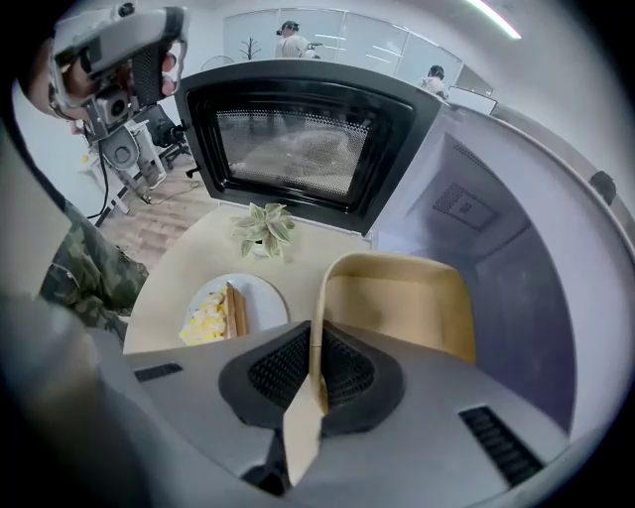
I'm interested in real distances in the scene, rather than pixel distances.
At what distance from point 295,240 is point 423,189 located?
230 mm

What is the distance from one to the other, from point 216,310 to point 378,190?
26.5cm

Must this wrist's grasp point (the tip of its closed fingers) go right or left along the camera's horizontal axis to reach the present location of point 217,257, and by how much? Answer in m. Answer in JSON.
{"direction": "left", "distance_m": 0.176}

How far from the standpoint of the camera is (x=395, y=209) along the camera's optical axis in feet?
0.752

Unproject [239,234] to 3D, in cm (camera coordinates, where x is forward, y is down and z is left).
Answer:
(20.0, -2.4, 11.4)

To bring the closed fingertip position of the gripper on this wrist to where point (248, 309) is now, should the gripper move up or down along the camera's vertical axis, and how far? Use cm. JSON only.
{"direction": "down", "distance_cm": 3.6}

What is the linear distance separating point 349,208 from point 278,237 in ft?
0.457

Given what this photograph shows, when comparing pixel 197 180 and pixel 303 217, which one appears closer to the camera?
pixel 303 217

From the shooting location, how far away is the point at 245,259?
0.250 meters

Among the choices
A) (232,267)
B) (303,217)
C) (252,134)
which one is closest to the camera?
(252,134)

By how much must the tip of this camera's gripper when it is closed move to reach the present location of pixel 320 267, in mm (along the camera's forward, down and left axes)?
(160, -24, -11)

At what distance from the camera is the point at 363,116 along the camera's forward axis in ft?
0.445

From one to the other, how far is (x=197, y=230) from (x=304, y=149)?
26.4cm

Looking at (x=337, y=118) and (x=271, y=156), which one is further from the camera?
(x=271, y=156)

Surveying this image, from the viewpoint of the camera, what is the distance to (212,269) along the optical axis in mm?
231

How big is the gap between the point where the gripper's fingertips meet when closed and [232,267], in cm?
19.6

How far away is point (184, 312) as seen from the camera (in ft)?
0.617

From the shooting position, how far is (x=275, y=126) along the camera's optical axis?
0.169 meters

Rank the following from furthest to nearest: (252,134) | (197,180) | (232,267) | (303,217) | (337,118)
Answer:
(197,180)
(303,217)
(232,267)
(252,134)
(337,118)

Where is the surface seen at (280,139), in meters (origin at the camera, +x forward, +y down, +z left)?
(0.185, -0.162, 0.056)

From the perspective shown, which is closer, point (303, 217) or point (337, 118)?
point (337, 118)

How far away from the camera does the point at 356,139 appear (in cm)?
16.5

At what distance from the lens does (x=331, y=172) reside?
0.217 m

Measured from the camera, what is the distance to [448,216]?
8.19 inches

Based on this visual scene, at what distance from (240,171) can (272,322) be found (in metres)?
0.271

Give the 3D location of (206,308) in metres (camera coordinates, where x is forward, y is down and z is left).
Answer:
(0.138, 0.063, 0.124)

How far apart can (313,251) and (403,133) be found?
22.7cm
